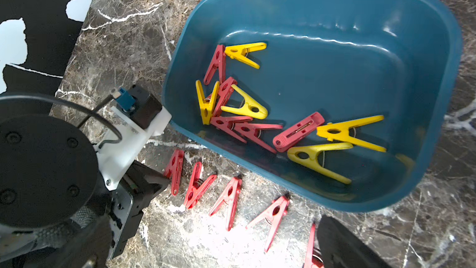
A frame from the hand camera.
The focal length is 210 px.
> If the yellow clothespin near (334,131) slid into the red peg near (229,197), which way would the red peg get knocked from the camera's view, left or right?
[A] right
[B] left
[B]
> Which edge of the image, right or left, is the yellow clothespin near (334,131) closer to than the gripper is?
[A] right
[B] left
[A]
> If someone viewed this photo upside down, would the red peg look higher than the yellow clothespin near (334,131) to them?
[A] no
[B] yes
[B]
